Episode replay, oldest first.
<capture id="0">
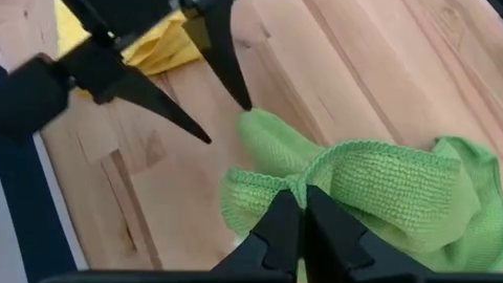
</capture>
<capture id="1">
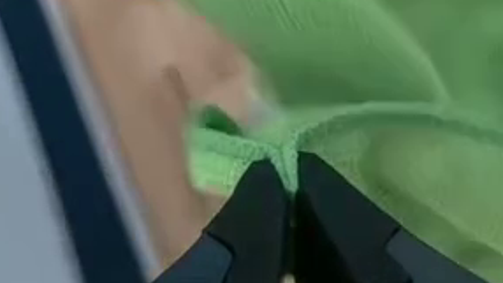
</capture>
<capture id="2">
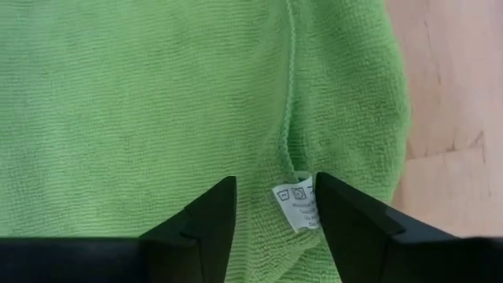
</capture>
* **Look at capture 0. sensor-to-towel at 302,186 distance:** 0.102 metres.
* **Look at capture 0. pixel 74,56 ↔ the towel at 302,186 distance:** 0.149 metres.
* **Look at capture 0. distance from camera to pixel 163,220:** 0.302 metres.
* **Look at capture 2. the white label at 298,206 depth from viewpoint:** 0.109 metres.
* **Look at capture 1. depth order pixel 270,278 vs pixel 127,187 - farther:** Pixel 127,187.
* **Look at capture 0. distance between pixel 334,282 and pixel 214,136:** 0.252 metres.
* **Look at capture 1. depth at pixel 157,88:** 0.373 metres.
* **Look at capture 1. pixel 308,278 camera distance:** 0.088 metres.
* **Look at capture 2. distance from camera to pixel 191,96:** 0.131 metres.
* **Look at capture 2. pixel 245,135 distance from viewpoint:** 0.130 metres.
